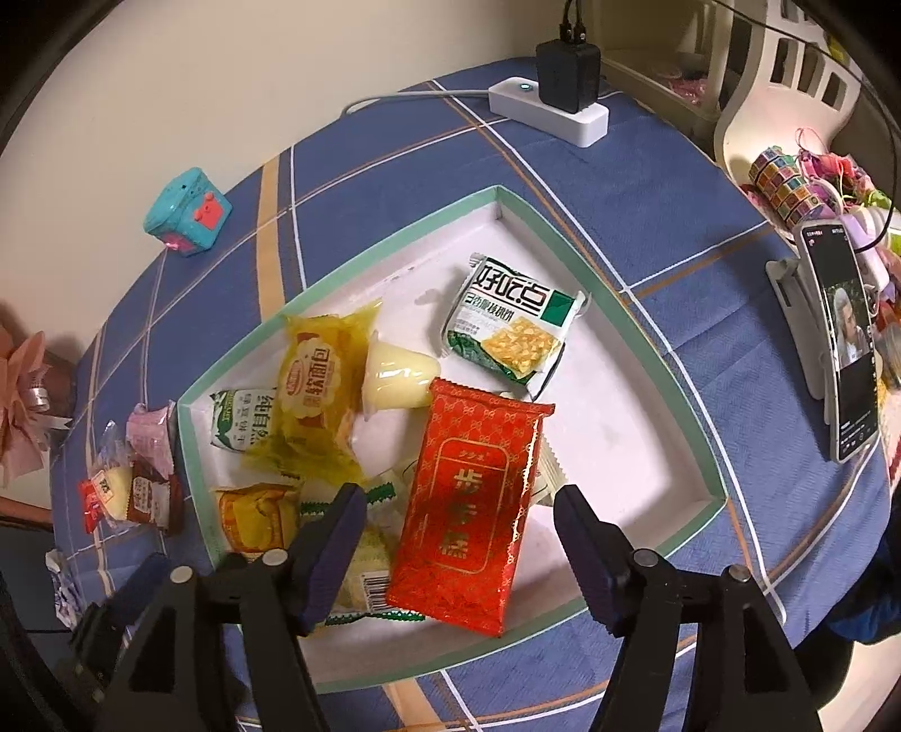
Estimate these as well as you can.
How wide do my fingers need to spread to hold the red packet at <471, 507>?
about 0.054 m

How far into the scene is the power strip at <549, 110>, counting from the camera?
about 0.216 m

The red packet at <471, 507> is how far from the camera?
about 0.145 m

